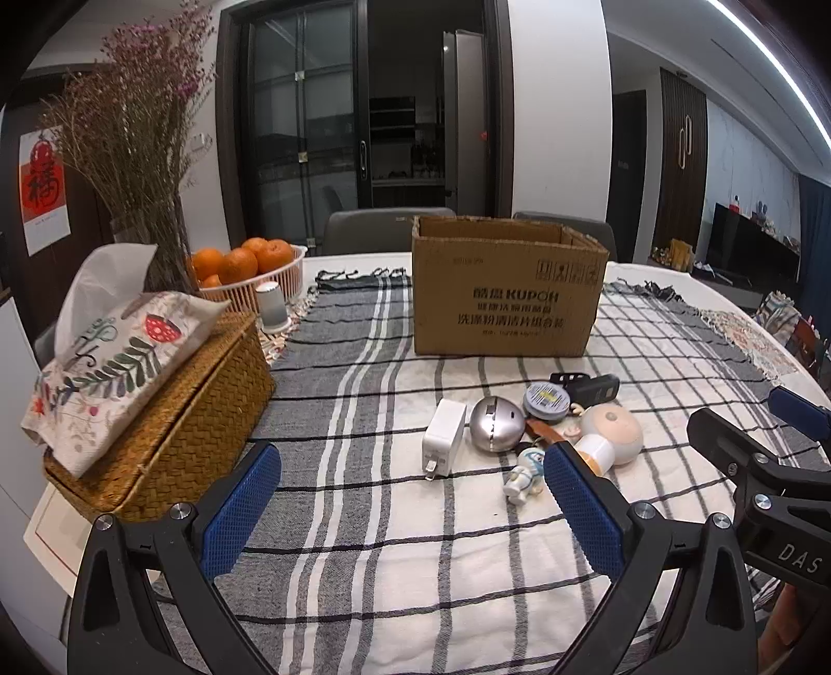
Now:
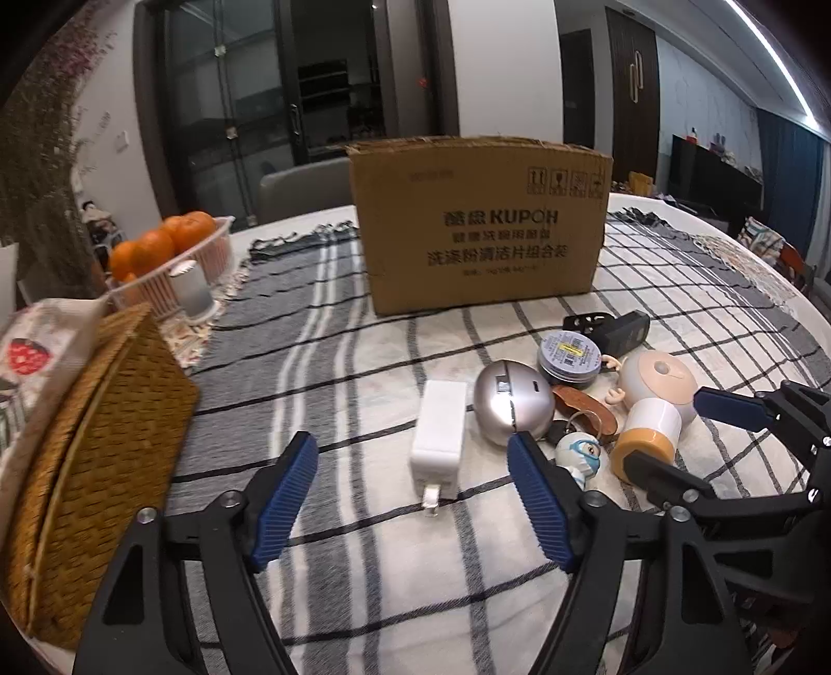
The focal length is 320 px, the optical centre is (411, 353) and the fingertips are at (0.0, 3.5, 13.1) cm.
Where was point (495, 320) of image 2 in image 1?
[501, 369]
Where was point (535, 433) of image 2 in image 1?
[504, 445]
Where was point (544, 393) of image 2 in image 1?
[517, 421]
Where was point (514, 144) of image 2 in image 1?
[530, 242]
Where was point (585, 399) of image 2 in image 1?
[548, 430]
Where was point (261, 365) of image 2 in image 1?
[326, 374]
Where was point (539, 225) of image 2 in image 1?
[542, 303]
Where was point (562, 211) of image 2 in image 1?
[561, 293]
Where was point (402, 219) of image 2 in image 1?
[444, 289]
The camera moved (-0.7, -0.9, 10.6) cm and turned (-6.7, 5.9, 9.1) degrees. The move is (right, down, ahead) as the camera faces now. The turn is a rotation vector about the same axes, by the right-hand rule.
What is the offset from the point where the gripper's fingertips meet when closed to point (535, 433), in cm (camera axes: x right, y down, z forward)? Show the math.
Match in image 1: (504, 445)
Lens distortion: small
Without the rotation = (504, 445) rotated by (6.7, -5.9, -9.1) degrees = (477, 392)
Parallax in x = 477 − 535 = -58 px
Pixels from centre = 477 − 411 = 66 px
Depth = (focal length × move right − pixels from centre × move ahead) / parallax = (320 × (-0.7) − 66 × 10.6) / (-58) = (-224 − 699.6) / (-58) = -923.6 / (-58) = 15.9 cm
Right of the camera ≈ 6.6 cm
Down from the camera ≈ 4.3 cm
Offset = (right, down, depth) − fingertips = (6.6, 4.3, 15.9) − (0.0, 3.5, 13.1) = (6.6, 0.8, 2.8) cm
Between the fingers? no
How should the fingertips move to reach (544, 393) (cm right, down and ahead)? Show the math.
Match in image 1: (517, 421)
Lens distortion: small
Without the rotation = (517, 421) rotated by (6.7, -5.9, -9.1) degrees = (486, 367)
Parallax in x = 486 − 544 = -58 px
Pixels from centre = 486 − 411 = 75 px
Depth = (focal length × move right − pixels from centre × move ahead) / parallax = (320 × (-0.7) − 75 × 10.6) / (-58) = (-224 − 795) / (-58) = -1019 / (-58) = 17.6 cm
Right of the camera ≈ 7.8 cm
Down from the camera ≈ 2.4 cm
Offset = (right, down, depth) − fingertips = (7.8, 2.4, 17.6) − (0.0, 3.5, 13.1) = (7.8, -1.1, 4.5) cm
Between the fingers? no
